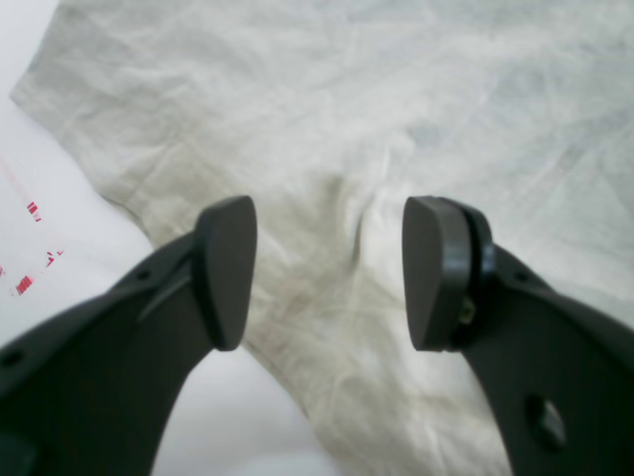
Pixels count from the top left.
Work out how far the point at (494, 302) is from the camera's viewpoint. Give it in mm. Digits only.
79

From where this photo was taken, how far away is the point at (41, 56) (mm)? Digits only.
247

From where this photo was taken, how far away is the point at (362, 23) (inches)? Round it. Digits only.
7

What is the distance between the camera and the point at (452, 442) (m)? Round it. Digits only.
0.19

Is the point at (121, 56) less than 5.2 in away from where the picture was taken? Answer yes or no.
No.

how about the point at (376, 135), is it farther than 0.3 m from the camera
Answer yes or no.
No.

